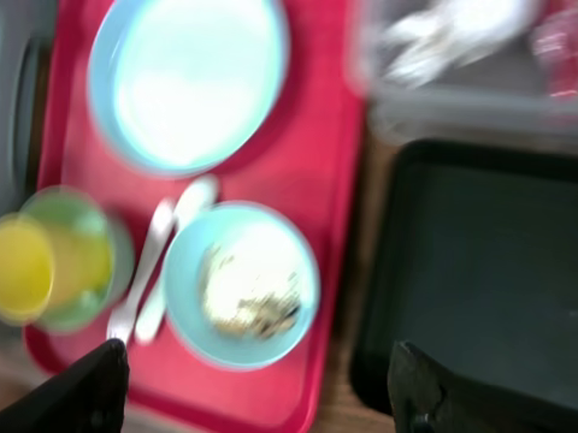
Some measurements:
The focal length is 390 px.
Query: Suppose the image is cut in two down the middle and only the left piece is saved. Is the black tray located at (x=508, y=283) in the saved piece?
Result: no
Query: If every pixel's y were replaced by height minus y, which side would the black tray located at (x=508, y=283) land on, left or right?
Result: right
